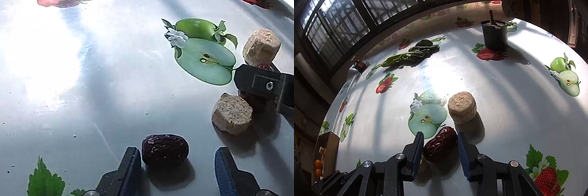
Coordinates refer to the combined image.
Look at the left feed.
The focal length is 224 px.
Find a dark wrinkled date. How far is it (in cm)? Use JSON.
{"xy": [165, 149], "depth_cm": 12.0}
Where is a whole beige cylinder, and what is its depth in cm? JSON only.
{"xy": [232, 112], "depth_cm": 14.5}
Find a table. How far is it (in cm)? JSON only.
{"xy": [69, 75], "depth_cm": 15.2}
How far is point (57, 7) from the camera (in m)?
0.198
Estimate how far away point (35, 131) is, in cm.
12.2
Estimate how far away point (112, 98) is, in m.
0.150
